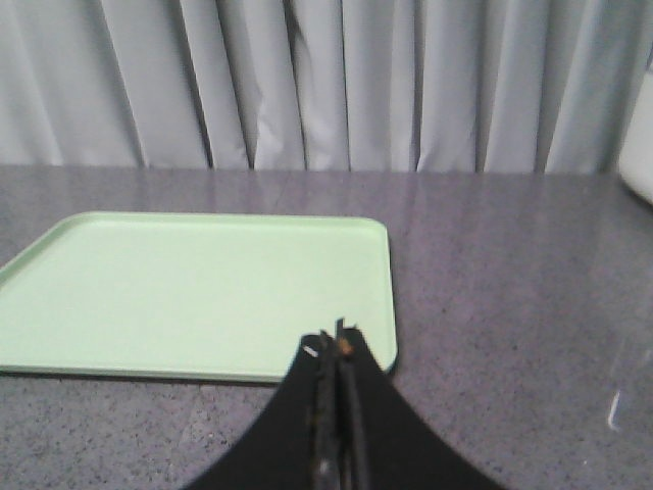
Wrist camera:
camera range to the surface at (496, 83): 0.697m
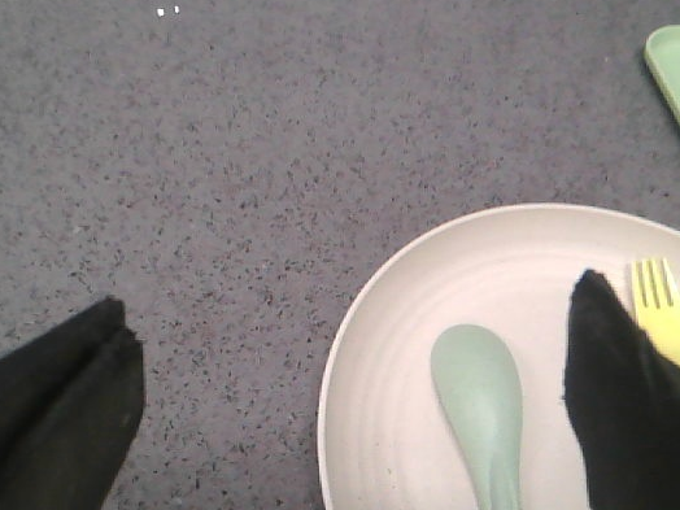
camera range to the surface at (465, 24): 0.455m
